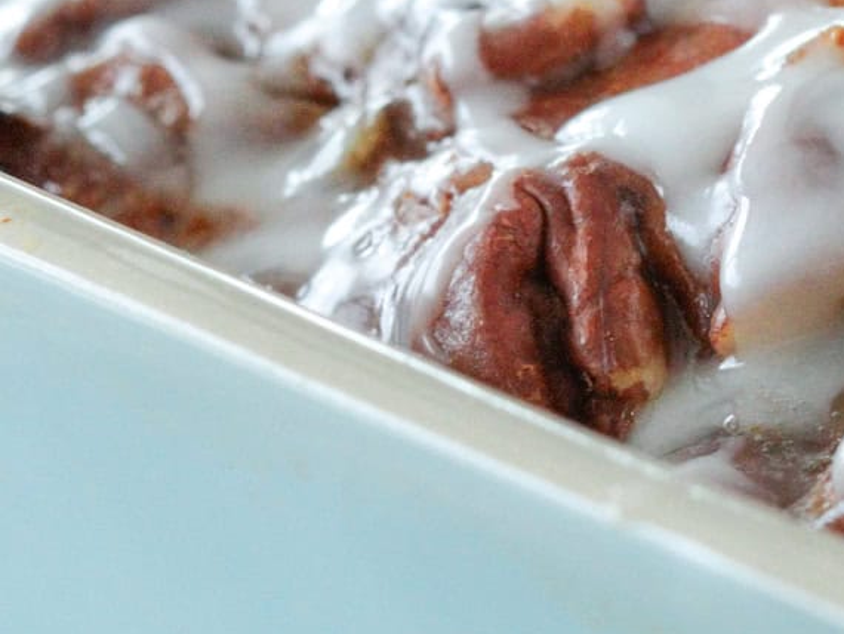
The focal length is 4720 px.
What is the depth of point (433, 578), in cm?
34.1
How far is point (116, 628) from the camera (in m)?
0.36
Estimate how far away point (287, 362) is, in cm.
34.8
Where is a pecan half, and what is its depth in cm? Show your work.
Position in the image: (570, 294)
Opposite edges: (553, 409), (593, 153)
Size in pixels = √((593 − 553)² + (409 − 153)²) = 259 px
Real size ≈ 2.1 cm
Distance = focal length × real size / size in pixels = 4720 × 2.1 / 259 = 38.3 cm
